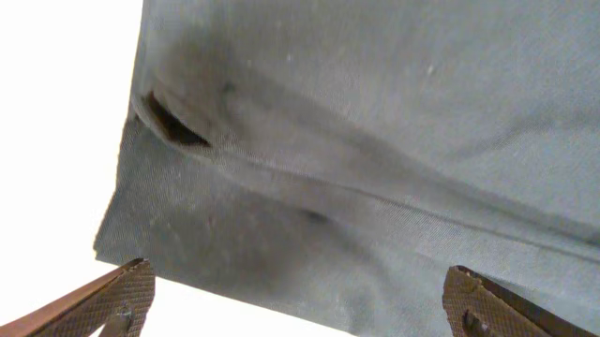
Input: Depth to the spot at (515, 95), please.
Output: 17.8 cm.
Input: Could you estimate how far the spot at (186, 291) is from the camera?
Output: 19.2 cm.
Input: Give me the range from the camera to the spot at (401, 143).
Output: 17.9 cm.
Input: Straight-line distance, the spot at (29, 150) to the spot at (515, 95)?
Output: 27.8 cm.
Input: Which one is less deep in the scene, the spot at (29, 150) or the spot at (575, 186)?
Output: The spot at (29, 150).
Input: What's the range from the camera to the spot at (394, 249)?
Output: 19.5 cm.
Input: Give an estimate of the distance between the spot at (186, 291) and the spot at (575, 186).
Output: 25.8 cm.
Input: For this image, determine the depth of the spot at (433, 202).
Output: 18.9 cm.
